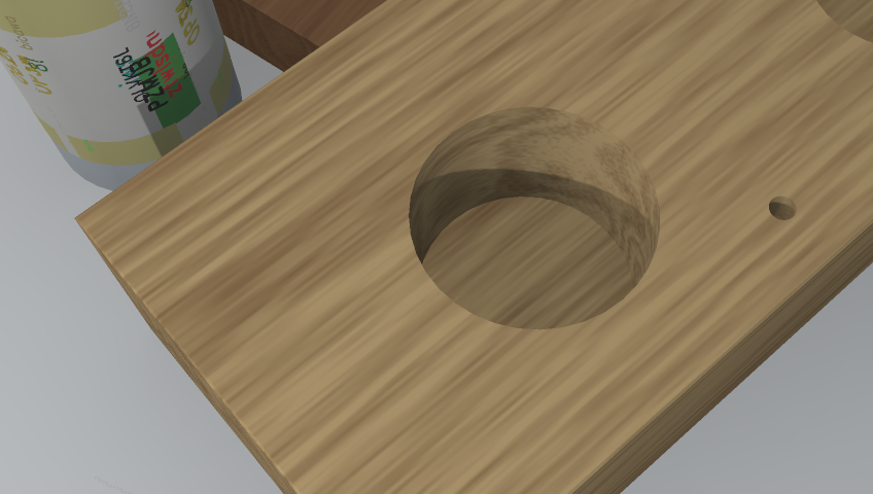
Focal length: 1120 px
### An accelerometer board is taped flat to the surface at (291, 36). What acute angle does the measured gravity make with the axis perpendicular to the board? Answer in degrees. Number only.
89

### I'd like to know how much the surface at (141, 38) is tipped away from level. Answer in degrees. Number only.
90

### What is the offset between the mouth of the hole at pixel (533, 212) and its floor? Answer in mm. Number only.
39

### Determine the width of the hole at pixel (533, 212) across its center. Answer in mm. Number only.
50

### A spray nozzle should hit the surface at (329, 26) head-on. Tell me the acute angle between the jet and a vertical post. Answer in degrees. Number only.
0

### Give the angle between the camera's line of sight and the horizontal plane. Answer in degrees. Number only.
64

